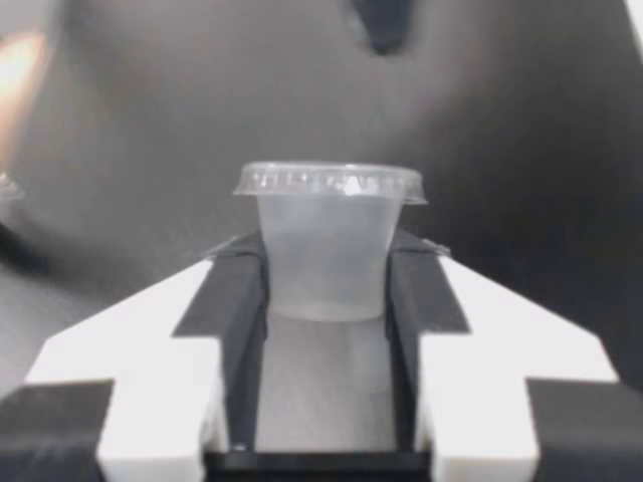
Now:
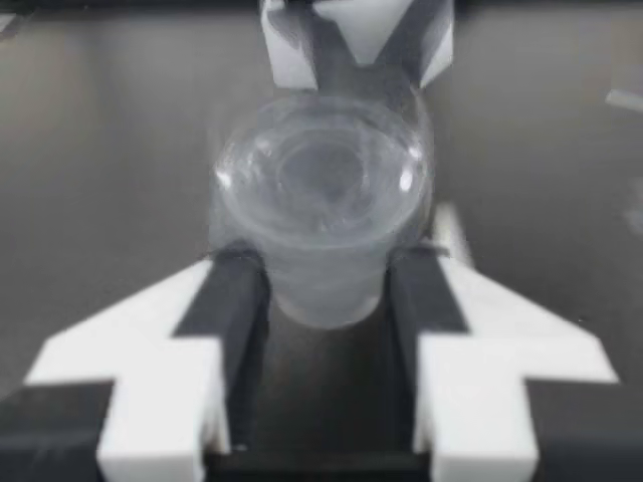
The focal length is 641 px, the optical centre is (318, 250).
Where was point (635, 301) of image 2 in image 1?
out of view
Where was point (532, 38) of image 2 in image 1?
out of view
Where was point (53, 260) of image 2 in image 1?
[228, 152]
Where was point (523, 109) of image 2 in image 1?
out of view
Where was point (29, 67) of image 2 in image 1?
out of view
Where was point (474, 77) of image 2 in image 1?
out of view
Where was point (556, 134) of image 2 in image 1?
out of view
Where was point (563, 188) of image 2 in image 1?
out of view
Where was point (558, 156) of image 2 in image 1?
out of view
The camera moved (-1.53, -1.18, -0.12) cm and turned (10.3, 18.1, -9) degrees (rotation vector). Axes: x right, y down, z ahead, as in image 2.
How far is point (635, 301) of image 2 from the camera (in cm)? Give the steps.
In image 1: out of view, so can't triangulate
Estimated depth ~ 25.7 cm
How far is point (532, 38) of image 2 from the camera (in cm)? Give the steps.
In image 1: out of view, so can't triangulate
Estimated depth ~ 43.7 cm
